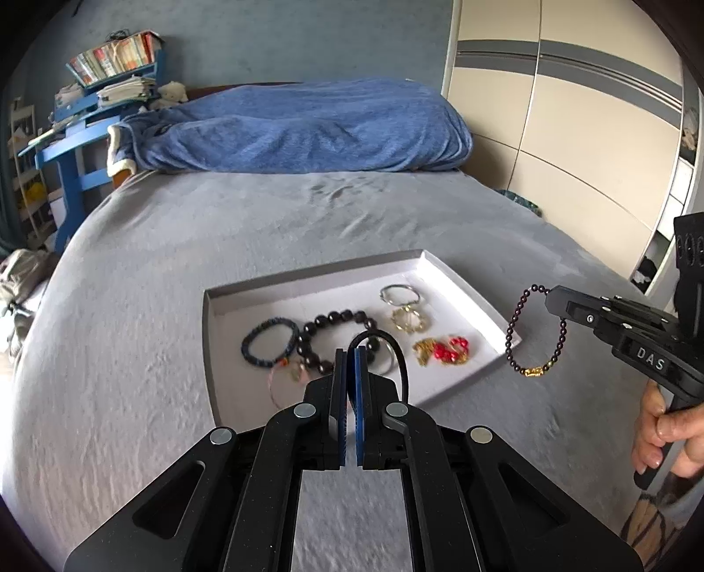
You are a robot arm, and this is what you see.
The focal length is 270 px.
Given the rumpled blue blanket at column 308, row 127 and the white shallow tray at column 264, row 308, return the one closer to the camera.
the white shallow tray
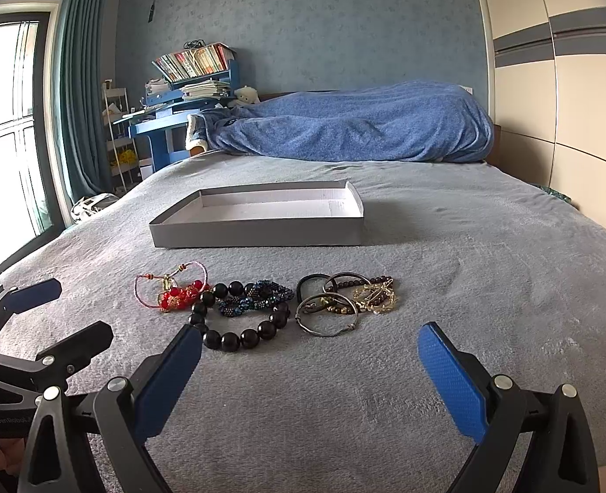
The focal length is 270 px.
Given the empty shallow grey box at column 258, row 232 and the point at column 344, row 42, return the one closer to the camera.
the empty shallow grey box at column 258, row 232
